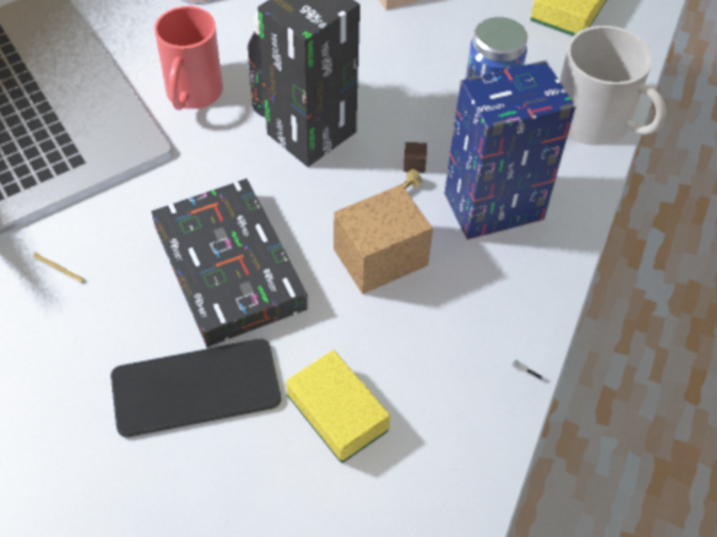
Prompt: Depth reading at the mug located at (x=607, y=100)?
[a] 1951 mm
[b] 622 mm
[c] 3457 mm
[d] 1101 mm
Response: d

Prompt: Depth reading at the spot at pixel (x=191, y=12)?
[a] 2170 mm
[b] 601 mm
[c] 1142 mm
Response: c

Prompt: Depth reading at the spot at pixel (x=35, y=212)?
[a] 325 mm
[b] 591 mm
[c] 1077 mm
Response: c

Prompt: Depth reading at the spot at pixel (x=178, y=410)?
[a] 7637 mm
[b] 3818 mm
[c] 1909 mm
[d] 955 mm
Response: d

